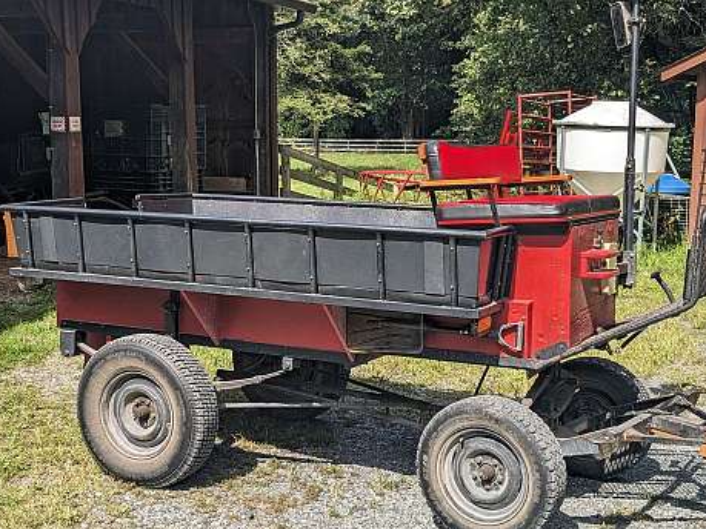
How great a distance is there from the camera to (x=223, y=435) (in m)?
6.30

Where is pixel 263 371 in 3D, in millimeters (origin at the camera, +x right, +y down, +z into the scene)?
(-600, 718, 6491)

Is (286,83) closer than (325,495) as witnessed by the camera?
No

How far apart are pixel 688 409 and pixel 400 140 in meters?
46.5

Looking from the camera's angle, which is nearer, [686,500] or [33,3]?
[686,500]

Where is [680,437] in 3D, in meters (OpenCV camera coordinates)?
(1.59, 0.84, 4.77)

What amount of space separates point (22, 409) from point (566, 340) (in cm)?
393

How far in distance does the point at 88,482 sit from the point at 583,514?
107 inches

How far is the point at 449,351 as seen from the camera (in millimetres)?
5044

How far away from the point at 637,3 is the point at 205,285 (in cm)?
288

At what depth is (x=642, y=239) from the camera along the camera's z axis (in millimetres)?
15166

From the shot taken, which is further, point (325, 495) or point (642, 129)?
point (642, 129)

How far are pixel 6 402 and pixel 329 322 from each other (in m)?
2.98

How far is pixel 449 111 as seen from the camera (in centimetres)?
5537

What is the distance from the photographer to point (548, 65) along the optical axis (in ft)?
77.5

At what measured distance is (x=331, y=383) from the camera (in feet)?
20.7

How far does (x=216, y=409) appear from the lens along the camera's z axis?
530 centimetres

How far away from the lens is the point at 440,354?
5055 millimetres

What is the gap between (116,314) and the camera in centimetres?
592

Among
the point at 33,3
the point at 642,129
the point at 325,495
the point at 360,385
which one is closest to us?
the point at 325,495

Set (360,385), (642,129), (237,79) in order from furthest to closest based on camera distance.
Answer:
(237,79), (642,129), (360,385)

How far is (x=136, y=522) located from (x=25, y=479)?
948mm

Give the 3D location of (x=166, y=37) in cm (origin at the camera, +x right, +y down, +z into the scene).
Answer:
(-262, -319, 1344)
